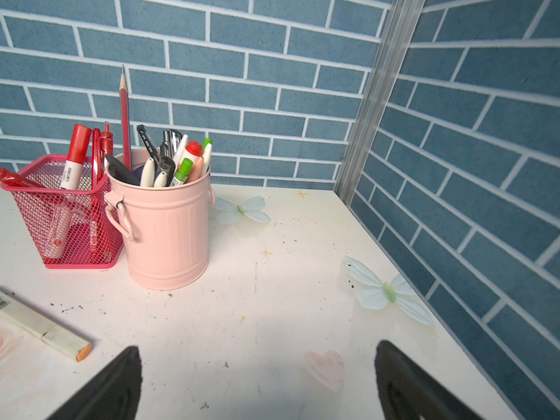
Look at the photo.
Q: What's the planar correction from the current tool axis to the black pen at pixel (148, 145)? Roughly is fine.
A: 11 centimetres to the left; 4 centimetres up.
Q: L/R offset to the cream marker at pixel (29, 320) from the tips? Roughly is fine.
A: 20 centimetres to the left.
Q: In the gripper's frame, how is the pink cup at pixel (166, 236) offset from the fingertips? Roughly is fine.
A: 8 centimetres to the left; 3 centimetres down; 13 centimetres forward.
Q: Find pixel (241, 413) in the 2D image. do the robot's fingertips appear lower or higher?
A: Higher.
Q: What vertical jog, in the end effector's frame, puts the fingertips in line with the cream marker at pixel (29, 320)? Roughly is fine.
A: 8 centimetres down.
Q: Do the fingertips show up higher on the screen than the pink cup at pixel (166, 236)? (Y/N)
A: N.
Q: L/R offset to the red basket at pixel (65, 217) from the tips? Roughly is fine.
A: 19 centimetres to the left.
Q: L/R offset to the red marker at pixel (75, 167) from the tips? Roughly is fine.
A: 20 centimetres to the left.
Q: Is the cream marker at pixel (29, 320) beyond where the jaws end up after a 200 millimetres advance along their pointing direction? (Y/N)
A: N
